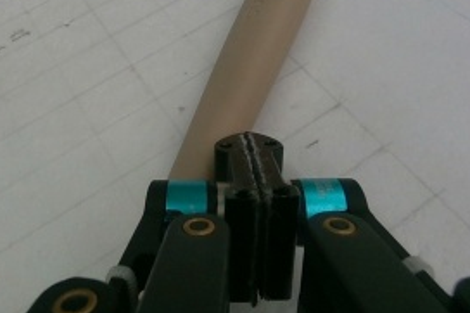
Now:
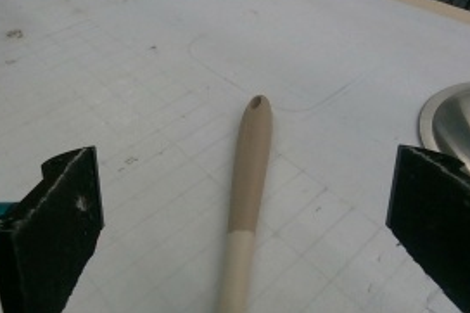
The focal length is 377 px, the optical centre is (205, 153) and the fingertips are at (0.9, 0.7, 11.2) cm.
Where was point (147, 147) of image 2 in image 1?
[49, 15]
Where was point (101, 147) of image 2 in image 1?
out of view
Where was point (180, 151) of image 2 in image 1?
[98, 22]
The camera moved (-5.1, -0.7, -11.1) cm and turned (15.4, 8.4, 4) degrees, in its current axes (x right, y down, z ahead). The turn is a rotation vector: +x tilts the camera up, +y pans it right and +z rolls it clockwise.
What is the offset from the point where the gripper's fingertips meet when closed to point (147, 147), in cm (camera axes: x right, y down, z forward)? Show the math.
Match in image 1: (49, 15)
Lens distortion: small
Corrected for the turn = (49, 15) rotated by (-15.4, -8.4, -4) degrees = (-15, 129)
Parallax in x = -15 - 147 = -162 px
Pixels from centre = -15 - 205 = -220 px
Depth = (focal length · move right - pixels from centre · move ahead) / parallax = (377 · (-5.1) - (-220) · (-11.1)) / (-162) = (-1922.7 - 2442) / (-162) = -4364.7 / (-162) = 26.9 cm
Right of the camera = (x - centre x) · depth / focal length = (147 - 205) · 26.9 / 377 = -4.1 cm
Down from the camera = (y - centre y) · depth / focal length = (147 - 153) · 26.9 / 377 = -0.4 cm
From the fingertips = (right, down, depth) - fingertips = (-4.1, -0.4, 26.9) - (0.9, 0.7, 11.2) = (-5.0, -1.1, 15.7) cm
Would the fingertips close on that exact spot? no
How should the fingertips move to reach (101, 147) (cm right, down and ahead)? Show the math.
Match in image 1: out of view, so can't triangulate
Depth ≈ 27.2 cm
Right of the camera = (x - centre x) · depth / focal length = (101 - 205) · 27.2 / 377 = -7.5 cm
Down from the camera = (y - centre y) · depth / focal length = (147 - 153) · 27.2 / 377 = -0.4 cm
From the fingertips = (right, down, depth) - fingertips = (-7.5, -0.4, 27.2) - (0.9, 0.7, 11.2) = (-8.4, -1.1, 16.0) cm
Would the fingertips close on that exact spot? no
